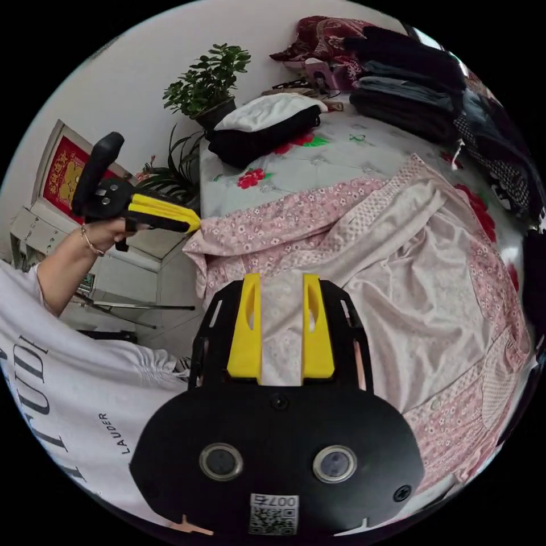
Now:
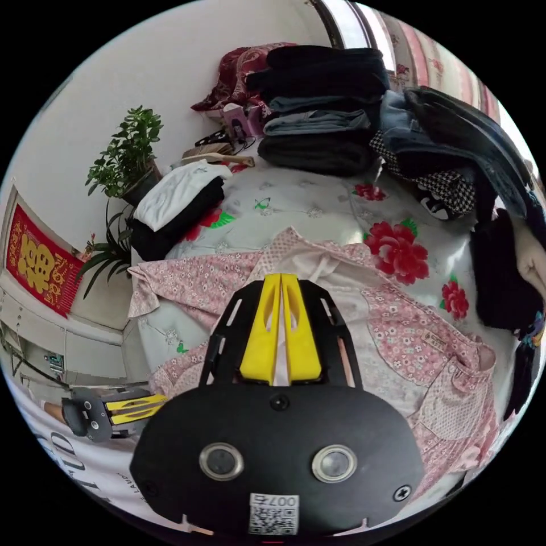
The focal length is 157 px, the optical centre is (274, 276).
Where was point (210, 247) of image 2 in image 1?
[304, 159]
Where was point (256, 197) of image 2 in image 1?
[351, 132]
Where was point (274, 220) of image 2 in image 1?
[371, 152]
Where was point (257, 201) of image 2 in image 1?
[352, 135]
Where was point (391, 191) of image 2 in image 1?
[468, 167]
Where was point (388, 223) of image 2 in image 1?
[468, 188]
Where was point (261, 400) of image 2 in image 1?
on the gripper
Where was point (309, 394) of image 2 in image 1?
on the gripper
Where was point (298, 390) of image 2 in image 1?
on the gripper
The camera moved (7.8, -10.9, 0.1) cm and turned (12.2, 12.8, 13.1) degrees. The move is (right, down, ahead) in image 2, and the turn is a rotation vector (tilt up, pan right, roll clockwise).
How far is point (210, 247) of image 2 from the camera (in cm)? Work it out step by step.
In image 1: (304, 159)
Lens distortion: too large to triangulate
Estimated depth ≈ 29.8 cm
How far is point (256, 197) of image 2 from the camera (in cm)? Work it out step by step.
In image 1: (351, 132)
Lens distortion: too large to triangulate
Estimated depth ≈ 33.2 cm
